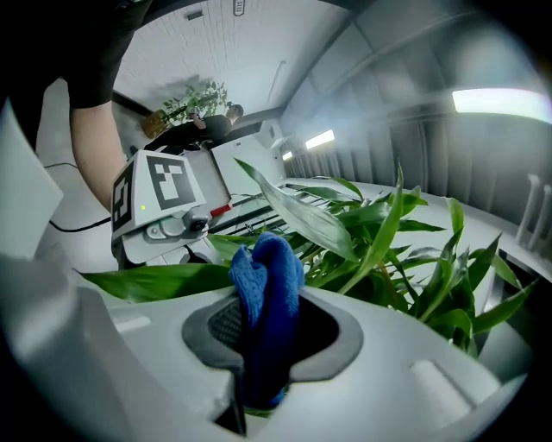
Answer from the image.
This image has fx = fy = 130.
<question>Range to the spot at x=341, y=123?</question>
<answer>204.7 centimeters.</answer>
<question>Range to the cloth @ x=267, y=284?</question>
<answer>8.8 centimeters.</answer>
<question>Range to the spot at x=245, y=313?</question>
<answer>7.8 centimeters.</answer>
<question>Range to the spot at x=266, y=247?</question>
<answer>10.4 centimeters.</answer>
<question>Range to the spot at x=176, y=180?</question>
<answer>10.9 centimeters.</answer>
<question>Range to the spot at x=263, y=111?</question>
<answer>347.7 centimeters.</answer>
